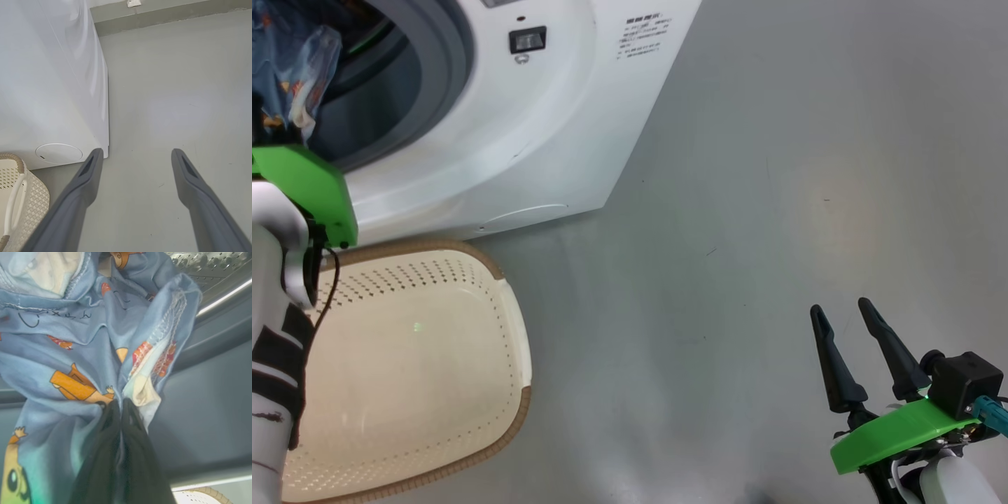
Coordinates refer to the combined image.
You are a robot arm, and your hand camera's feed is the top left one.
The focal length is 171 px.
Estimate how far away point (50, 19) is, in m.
0.231
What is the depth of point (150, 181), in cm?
40.3
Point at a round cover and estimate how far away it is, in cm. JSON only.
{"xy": [59, 154], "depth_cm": 40.2}
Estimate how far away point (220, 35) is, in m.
0.740
